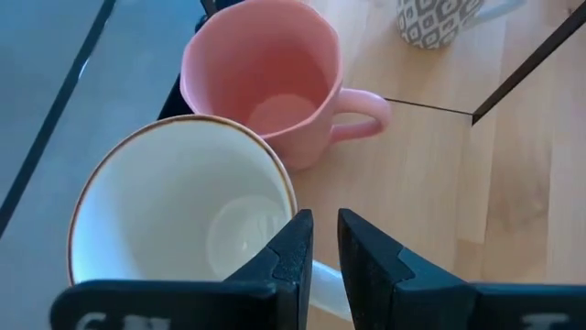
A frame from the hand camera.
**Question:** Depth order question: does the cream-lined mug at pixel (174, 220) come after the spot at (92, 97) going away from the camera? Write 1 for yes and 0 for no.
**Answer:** 0

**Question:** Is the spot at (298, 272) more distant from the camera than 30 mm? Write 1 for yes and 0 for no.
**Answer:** 1

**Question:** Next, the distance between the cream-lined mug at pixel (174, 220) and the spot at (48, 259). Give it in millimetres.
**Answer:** 1249 mm

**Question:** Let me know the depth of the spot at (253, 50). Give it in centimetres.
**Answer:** 18.6 cm

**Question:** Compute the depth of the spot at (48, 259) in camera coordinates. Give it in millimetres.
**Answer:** 1042 mm

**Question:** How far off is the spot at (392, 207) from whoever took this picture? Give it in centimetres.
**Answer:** 22.1 cm

